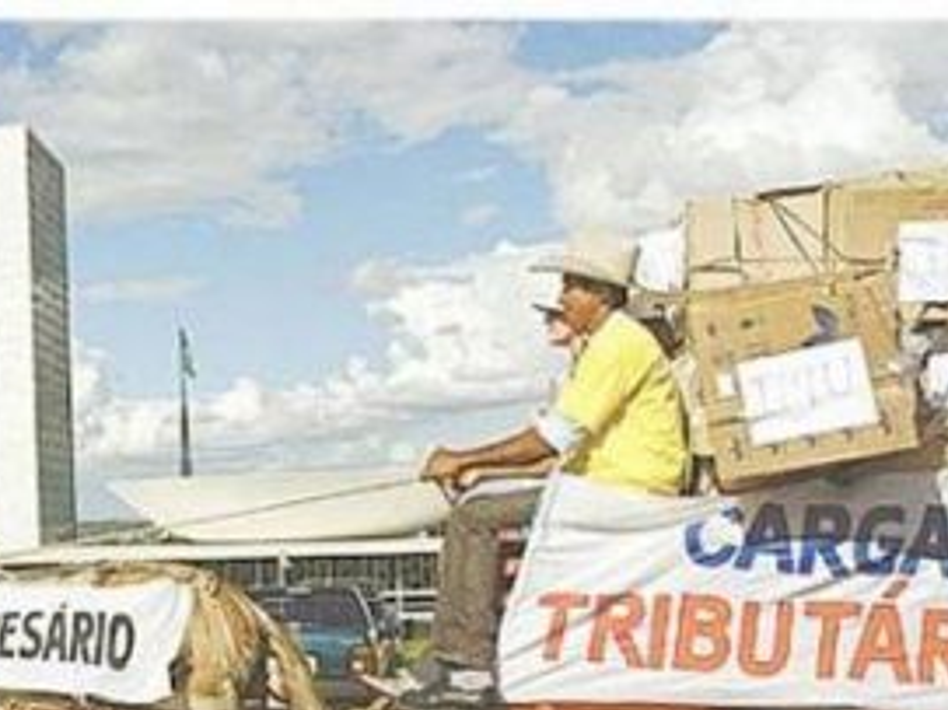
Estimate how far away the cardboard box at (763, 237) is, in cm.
579.3
